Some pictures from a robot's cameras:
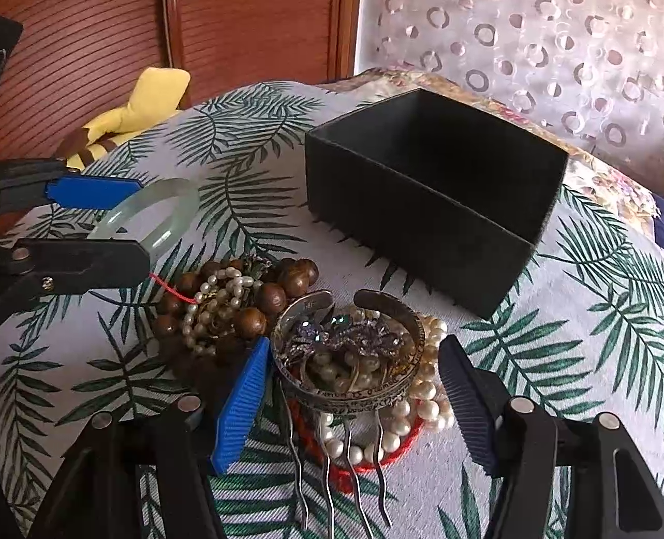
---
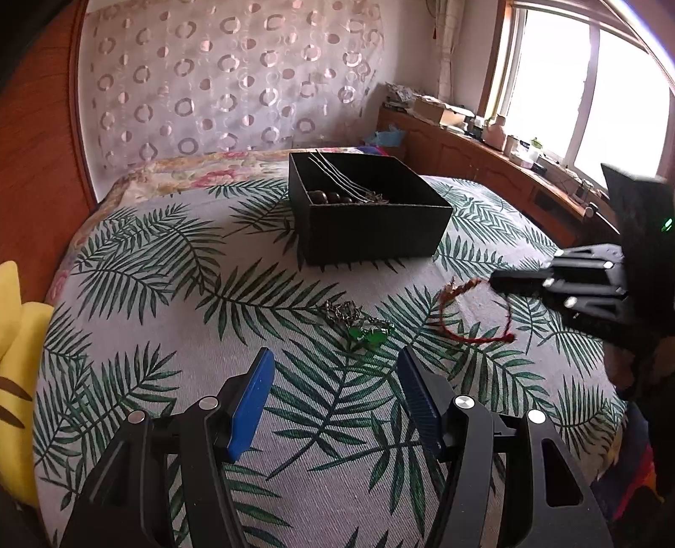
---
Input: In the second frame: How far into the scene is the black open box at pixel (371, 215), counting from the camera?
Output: 191 mm
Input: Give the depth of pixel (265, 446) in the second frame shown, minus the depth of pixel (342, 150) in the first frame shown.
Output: -39 mm
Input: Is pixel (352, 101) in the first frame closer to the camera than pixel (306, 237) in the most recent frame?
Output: no
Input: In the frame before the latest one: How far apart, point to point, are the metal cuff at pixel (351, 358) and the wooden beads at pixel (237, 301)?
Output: 54 mm
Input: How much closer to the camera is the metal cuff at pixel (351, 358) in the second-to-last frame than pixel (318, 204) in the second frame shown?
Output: 54 mm
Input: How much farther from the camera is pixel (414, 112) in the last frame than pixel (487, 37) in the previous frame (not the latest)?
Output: 308 mm
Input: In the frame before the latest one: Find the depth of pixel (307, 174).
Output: 180 mm
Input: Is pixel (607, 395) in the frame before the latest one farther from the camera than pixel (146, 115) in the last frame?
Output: no
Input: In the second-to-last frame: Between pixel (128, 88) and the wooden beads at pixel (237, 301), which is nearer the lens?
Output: the wooden beads at pixel (237, 301)
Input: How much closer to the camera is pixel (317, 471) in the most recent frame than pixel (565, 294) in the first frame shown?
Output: 55 mm
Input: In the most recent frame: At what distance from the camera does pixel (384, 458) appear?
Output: 111 mm
